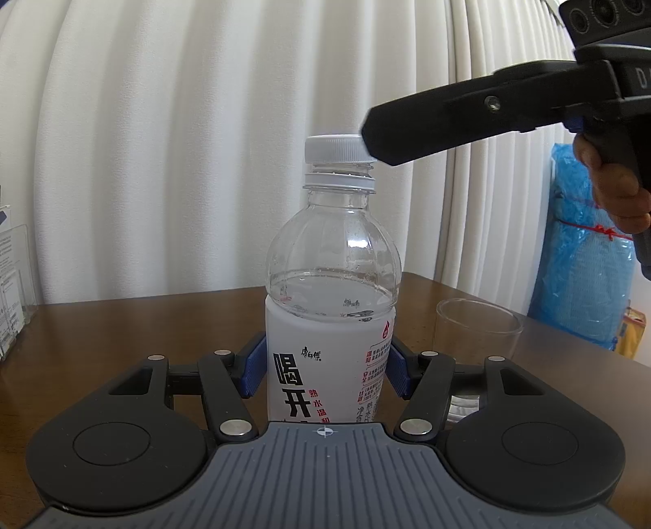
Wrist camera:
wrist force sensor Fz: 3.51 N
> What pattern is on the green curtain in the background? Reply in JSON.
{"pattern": null, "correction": "the curtain is white and plain, not green"}
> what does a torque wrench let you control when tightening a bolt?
The torque applied
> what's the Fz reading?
3.51 N
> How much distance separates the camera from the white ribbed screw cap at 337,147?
From where the picture was taken, the white ribbed screw cap at 337,147 is about 9.9 cm away.
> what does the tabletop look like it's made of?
Brown wood or wood veneer
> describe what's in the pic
A gripper with black and blue jaws is around a clear plastic bottle with a white label on a brown table, while a hand holds another black device near the cap in front of white curtains.
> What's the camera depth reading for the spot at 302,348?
Measured from the camera, the spot at 302,348 is 11.0 cm away.
